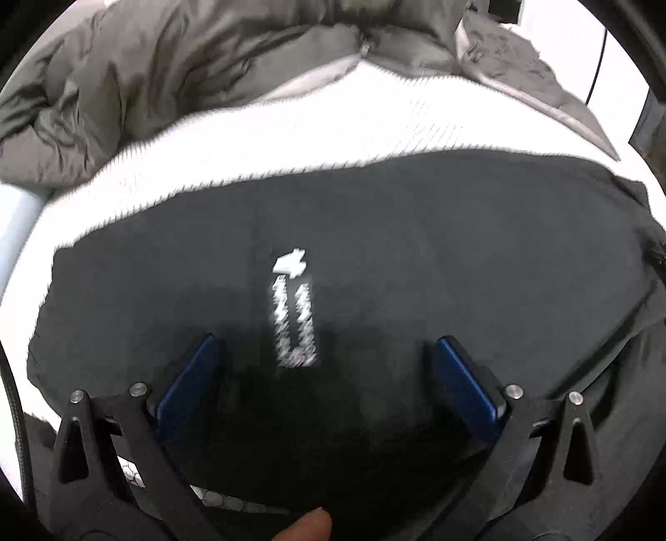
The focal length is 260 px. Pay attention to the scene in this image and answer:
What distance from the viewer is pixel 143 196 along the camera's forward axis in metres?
0.23

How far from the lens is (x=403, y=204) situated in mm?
176

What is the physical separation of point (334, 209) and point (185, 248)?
0.11 metres

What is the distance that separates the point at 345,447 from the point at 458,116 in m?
0.40

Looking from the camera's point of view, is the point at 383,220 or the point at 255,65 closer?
the point at 383,220

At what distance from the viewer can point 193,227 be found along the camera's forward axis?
0.17m

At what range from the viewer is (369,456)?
92 mm

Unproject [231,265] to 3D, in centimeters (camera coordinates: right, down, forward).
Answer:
(-6.0, 0.0, 15.5)

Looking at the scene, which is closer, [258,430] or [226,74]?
[258,430]

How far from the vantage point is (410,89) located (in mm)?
340

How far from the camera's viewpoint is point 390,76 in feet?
1.23

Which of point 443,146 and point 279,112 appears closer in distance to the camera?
point 443,146

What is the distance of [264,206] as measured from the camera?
0.18 metres

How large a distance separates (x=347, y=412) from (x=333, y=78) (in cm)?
45.5

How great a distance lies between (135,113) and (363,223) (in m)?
0.42

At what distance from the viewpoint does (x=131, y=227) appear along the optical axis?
0.18 metres

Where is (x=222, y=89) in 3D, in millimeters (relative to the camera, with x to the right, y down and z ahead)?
(-164, -273, 309)

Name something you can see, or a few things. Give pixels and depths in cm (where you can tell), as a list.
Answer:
- pale blue pillow [17,217]
- rumpled grey duvet [175,79]: 26.4 cm
